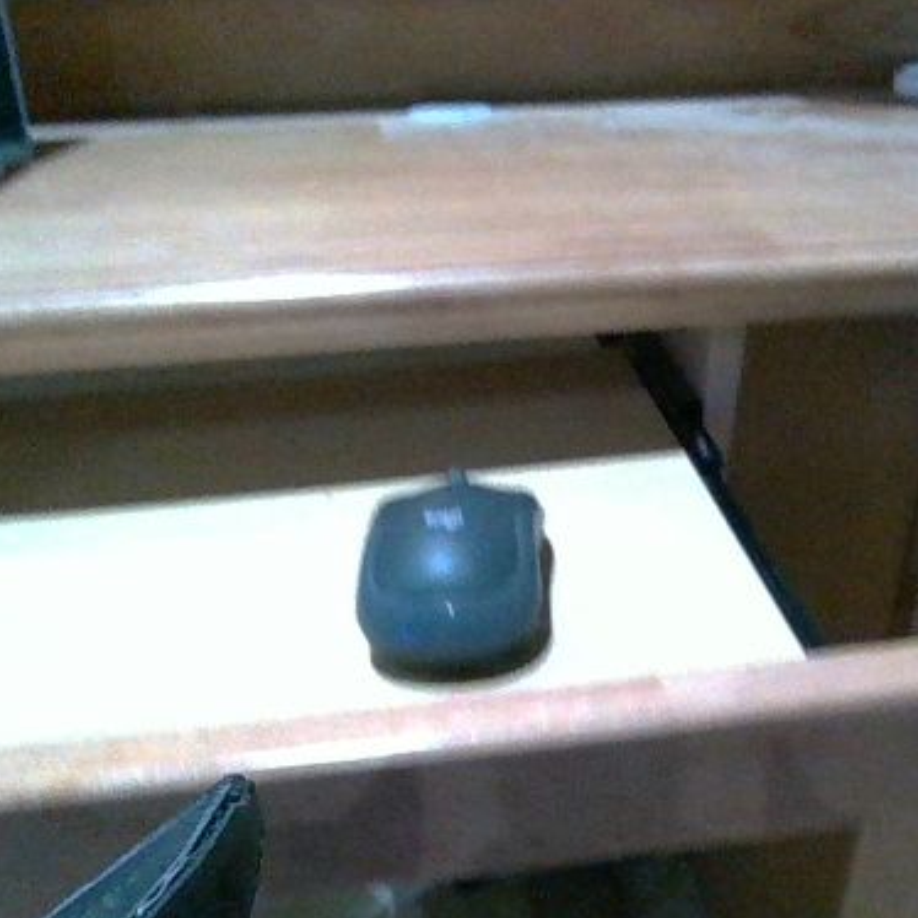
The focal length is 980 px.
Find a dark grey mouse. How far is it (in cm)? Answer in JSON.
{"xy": [452, 578], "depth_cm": 27.6}
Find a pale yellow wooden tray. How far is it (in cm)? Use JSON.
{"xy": [82, 612], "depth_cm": 32.0}
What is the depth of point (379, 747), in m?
0.237
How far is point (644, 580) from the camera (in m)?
0.327
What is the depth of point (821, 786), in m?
0.261
